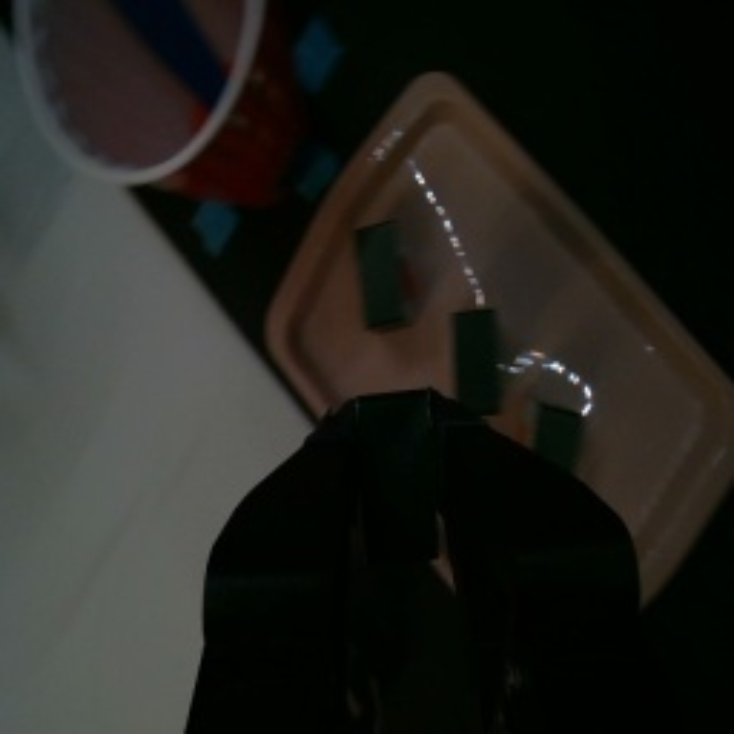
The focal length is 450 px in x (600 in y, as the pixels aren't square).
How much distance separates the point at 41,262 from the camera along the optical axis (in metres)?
0.289

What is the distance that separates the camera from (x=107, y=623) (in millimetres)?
280

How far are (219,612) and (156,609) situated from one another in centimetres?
24.4

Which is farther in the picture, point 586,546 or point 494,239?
point 494,239

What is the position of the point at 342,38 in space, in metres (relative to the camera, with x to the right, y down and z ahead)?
(-0.015, -0.139, 0.251)

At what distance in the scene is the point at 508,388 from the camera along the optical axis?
233mm

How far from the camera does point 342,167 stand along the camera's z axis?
251 millimetres

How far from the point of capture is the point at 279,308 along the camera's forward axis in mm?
249

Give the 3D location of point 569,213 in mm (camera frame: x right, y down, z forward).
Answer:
(99, -57, 221)

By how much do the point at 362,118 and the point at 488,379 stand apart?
132 mm

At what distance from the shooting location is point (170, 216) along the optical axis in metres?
0.271

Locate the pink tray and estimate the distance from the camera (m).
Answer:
(615, 359), 0.223 m

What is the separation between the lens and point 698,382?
0.700ft

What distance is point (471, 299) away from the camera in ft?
0.778

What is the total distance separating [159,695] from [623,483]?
0.283 meters

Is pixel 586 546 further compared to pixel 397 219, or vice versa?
pixel 397 219

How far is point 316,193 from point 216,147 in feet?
0.303

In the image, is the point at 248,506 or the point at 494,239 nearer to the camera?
the point at 248,506
